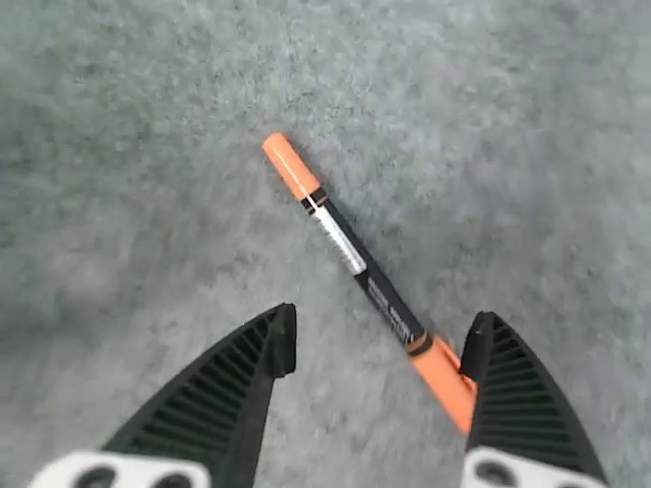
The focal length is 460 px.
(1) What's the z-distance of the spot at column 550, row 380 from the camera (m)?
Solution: Roughly 0.096 m from the viewpoint.
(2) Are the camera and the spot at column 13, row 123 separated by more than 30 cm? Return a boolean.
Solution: false
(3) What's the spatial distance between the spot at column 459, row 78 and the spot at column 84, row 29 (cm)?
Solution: Roughly 14.5 cm.
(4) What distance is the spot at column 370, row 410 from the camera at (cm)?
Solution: Approximately 18.8 cm.
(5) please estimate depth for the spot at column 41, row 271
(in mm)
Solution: Somewhere near 171 mm.
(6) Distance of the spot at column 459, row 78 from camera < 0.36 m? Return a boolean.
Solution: true
